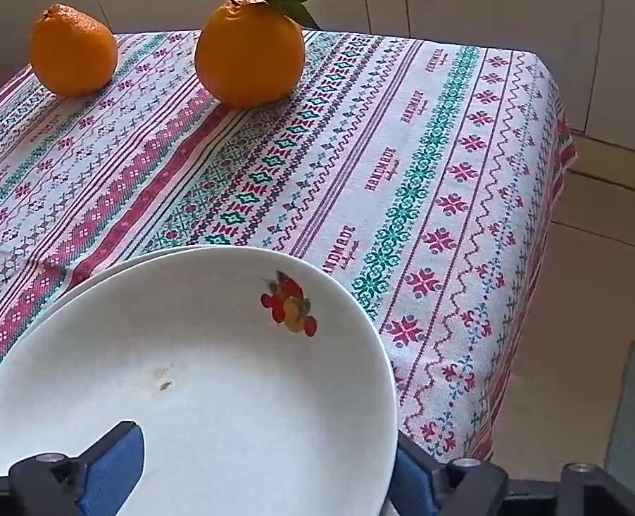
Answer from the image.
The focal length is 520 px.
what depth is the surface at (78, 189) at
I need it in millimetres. Depth: 350 mm.
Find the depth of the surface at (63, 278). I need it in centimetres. It's roughly 29.6 cm from the lens.
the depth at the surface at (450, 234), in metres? Somewhere near 0.273 m.
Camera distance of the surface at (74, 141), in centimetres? Its depth is about 39.9 cm.
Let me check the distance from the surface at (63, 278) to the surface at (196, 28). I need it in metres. Roughly 1.095 m.
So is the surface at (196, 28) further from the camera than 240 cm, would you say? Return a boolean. False
